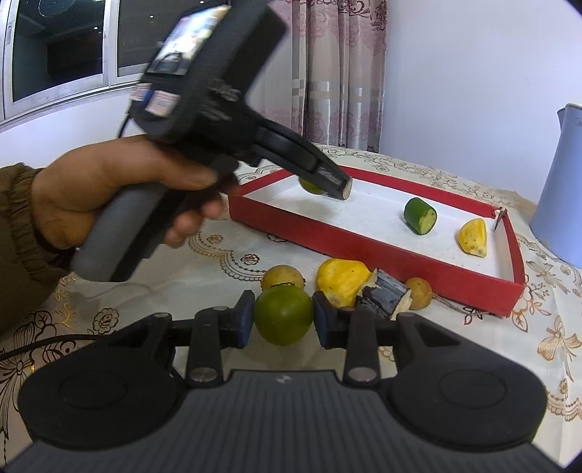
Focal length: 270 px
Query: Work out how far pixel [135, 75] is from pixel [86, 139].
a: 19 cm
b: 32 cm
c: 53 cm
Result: b
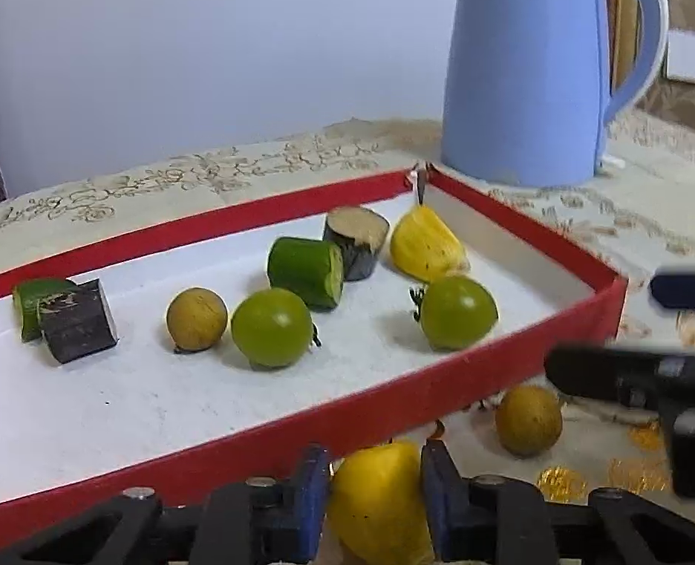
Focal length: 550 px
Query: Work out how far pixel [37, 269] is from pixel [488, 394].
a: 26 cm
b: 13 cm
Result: a
